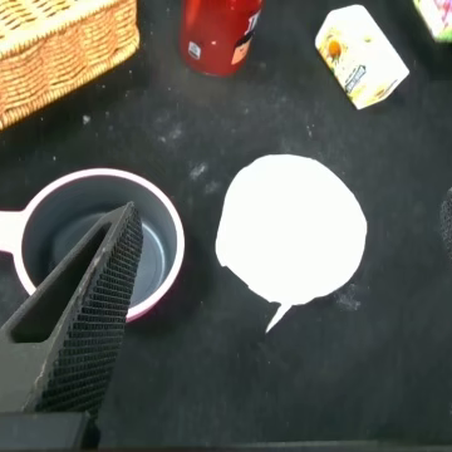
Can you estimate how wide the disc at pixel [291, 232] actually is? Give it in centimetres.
10.3 centimeters
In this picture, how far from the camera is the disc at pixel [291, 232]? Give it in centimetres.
27.5 centimeters
